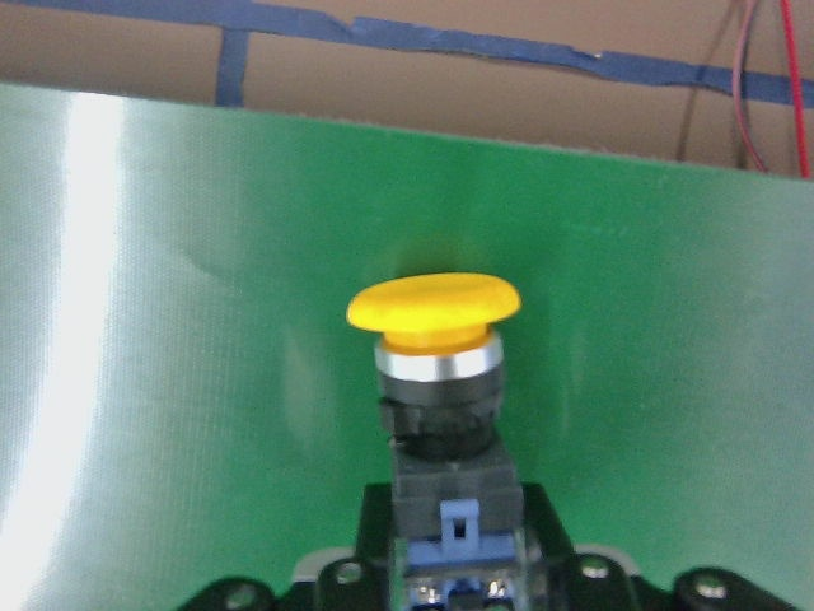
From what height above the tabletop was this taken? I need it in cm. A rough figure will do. 15 centimeters
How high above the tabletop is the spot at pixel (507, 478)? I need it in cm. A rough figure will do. 2 centimeters
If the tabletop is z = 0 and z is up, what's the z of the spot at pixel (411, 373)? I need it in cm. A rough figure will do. 2 centimeters
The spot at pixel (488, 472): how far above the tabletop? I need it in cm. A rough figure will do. 2 centimeters
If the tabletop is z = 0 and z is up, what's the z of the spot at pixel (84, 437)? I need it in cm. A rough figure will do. 0 centimeters
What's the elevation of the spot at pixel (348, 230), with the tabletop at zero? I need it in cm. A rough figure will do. 0 centimeters
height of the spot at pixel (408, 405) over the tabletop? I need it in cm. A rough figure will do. 2 centimeters
